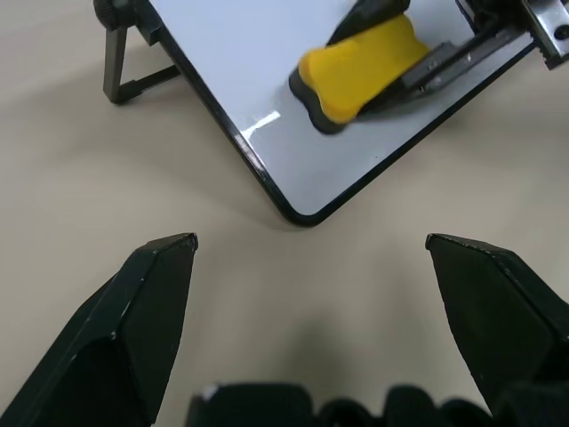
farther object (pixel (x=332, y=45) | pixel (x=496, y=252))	pixel (x=332, y=45)
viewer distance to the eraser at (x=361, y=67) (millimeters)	150
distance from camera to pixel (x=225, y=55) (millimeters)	147
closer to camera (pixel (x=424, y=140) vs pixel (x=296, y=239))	pixel (x=296, y=239)
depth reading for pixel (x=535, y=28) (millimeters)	138
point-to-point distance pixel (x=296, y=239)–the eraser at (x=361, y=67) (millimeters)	79
